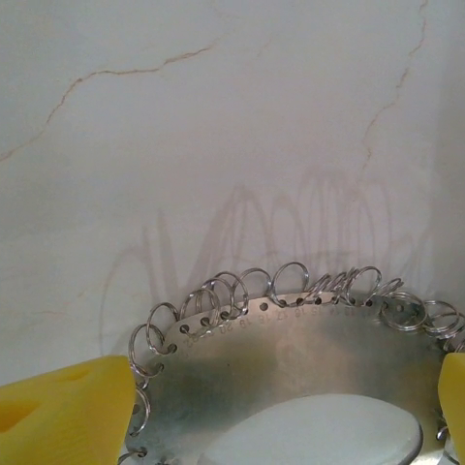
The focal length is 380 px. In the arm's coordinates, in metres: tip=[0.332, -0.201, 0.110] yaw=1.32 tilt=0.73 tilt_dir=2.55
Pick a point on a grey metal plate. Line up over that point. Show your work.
Grey metal plate: at (274, 356)
Going straight down, the gripper lands at: (230, 349)
Offset right in the picture ≈ 0.023 m
Offset up in the picture ≈ -0.004 m
Picture right, in the arm's axes = (cos(yaw), sin(yaw)) = (cos(1.32), sin(1.32)) = (0.248, 0.969)
Picture up, in the arm's axes = (-sin(yaw), cos(yaw)) = (-0.969, 0.248)
Move = offset right · picture right + offset up · picture up = 0.023 · (0.248, 0.969) + (-0.004) · (-0.969, 0.248) = (0.010, 0.021) m
Target = tip + move = (0.332, -0.201) + (0.010, 0.021) = (0.342, -0.180) m
Length of the move = √(0.010² + 0.021²) = 0.023 m
Lined up before the move (within 0.02 m)? 0.023 ≥ 0.02, so no
